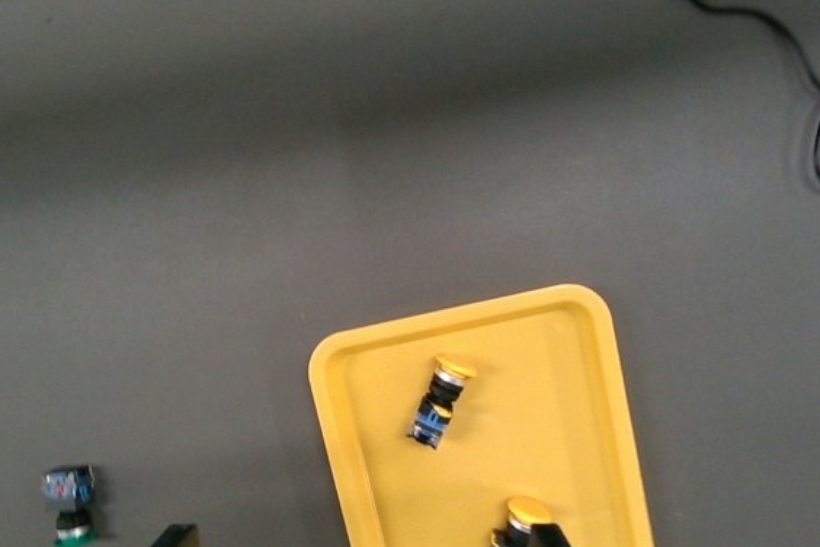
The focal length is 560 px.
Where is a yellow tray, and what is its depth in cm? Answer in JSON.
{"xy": [540, 429], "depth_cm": 51.3}
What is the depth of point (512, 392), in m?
0.51
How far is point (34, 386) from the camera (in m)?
0.57
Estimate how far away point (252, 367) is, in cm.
54.1
